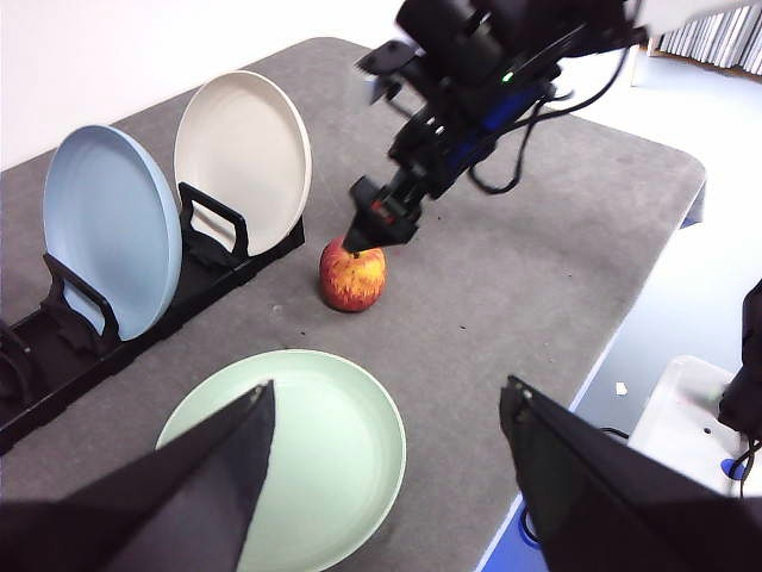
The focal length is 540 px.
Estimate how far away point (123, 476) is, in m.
0.086
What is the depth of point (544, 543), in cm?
10.8
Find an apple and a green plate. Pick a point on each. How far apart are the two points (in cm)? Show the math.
Apple: at (353, 274), depth ≈ 53.3 cm
Green plate: at (297, 466), depth ≈ 44.2 cm
Gap in the image plane ≈ 16.3 cm
Depth gap = 53.3 - 44.2 = 9.1 cm
Distance = √(gap in the image plane² + depth gap²) = √(16.3² + 9.1²) = 18.7 cm
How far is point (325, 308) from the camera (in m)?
0.576
